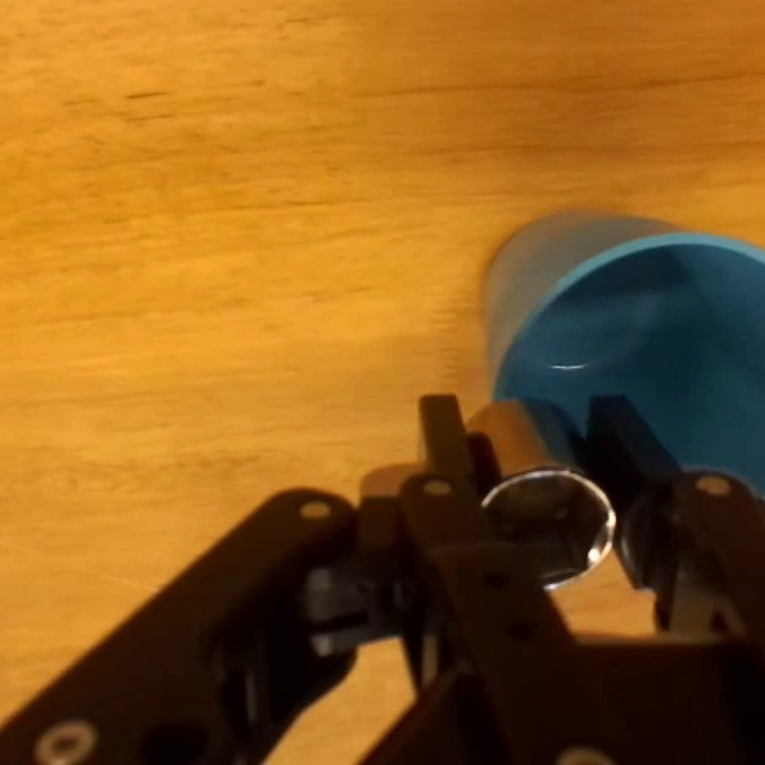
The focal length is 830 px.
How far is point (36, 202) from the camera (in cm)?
24.5
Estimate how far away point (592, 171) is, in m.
0.249
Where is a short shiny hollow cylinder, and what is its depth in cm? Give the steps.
Pixel: (548, 508)
Endpoints: (497, 400), (580, 576)
Span in pixels = √((580 - 497)² + (576 - 400)²) = 195 px
Real span ≈ 3.6 cm
Distance = focal length · real span / span in pixels = 830 · 3.6 / 195 = 15.3 cm
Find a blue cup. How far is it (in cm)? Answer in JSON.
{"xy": [643, 310], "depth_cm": 25.4}
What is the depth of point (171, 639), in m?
0.092
